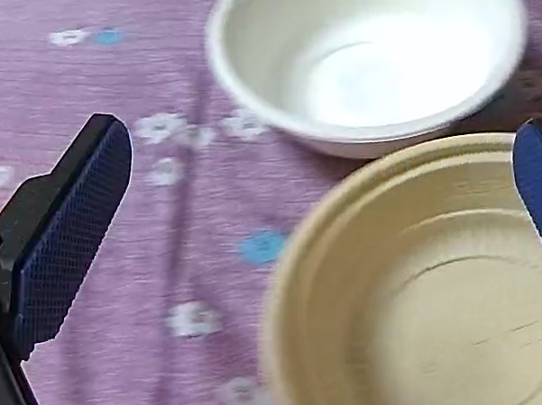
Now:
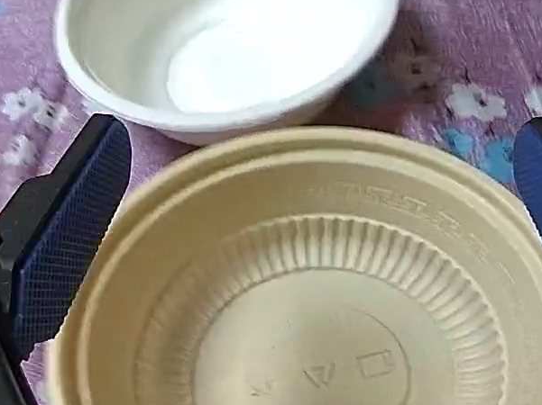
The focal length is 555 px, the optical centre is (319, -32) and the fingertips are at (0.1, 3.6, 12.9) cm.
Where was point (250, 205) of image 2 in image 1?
[413, 207]
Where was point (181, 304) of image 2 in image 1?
[360, 299]
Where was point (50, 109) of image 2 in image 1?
[191, 131]
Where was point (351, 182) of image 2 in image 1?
[493, 179]
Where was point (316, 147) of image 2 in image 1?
[465, 151]
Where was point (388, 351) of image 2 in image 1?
[536, 323]
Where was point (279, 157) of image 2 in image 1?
[442, 162]
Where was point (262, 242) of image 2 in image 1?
[424, 238]
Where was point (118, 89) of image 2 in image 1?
[279, 110]
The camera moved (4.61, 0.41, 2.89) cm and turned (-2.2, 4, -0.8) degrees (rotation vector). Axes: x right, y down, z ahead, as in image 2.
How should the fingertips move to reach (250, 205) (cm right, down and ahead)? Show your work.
Same point in image 1: (413, 207)
Lens distortion: too large to triangulate
Depth ≈ 17.8 cm
Right of the camera ≈ -2.4 cm
Down from the camera ≈ 8.2 cm
From the fingertips = (right, down, depth) - fingertips = (-2.4, 8.2, 17.8) - (0.1, 3.6, 12.9) = (-2.5, 4.6, 4.9) cm
Between the fingers? no
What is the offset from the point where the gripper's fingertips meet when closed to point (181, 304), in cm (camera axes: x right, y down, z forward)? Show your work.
Same point in image 1: (360, 299)
Lens distortion: too large to triangulate
Depth ≈ 16.0 cm
Right of the camera ≈ -4.7 cm
Down from the camera ≈ 11.5 cm
From the fingertips = (right, down, depth) - fingertips = (-4.7, 11.5, 16.0) - (0.1, 3.6, 12.9) = (-4.8, 7.9, 3.1) cm
Between the fingers? no
